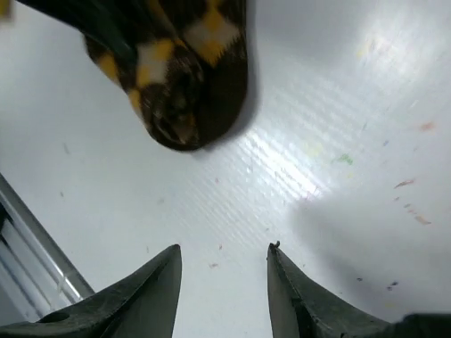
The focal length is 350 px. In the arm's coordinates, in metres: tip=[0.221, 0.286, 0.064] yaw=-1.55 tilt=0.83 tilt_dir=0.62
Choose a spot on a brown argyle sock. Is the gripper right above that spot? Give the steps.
Brown argyle sock: pixel (185, 85)
Going straight down, the gripper lands at: (281, 226)
Offset right in the image ≈ -0.045 m
Offset up in the image ≈ 0.076 m
Image right, in the arm's axes = (cos(yaw), sin(yaw)) = (cos(-1.55), sin(-1.55)) = (0.021, -1.000)
Image up, in the arm's axes = (-sin(yaw), cos(yaw)) = (1.000, 0.021)
Move = offset right × image right + offset up × image up = -0.045 × (0.021, -1.000) + 0.076 × (1.000, 0.021) = (0.075, 0.047) m
Goal = tip + move = (0.221, 0.286) + (0.075, 0.047) = (0.296, 0.333) m
Length of the move = √(0.075² + 0.047²) = 0.089 m
Lined up (within 0.02 m)? 0.089 ≥ 0.02, so no
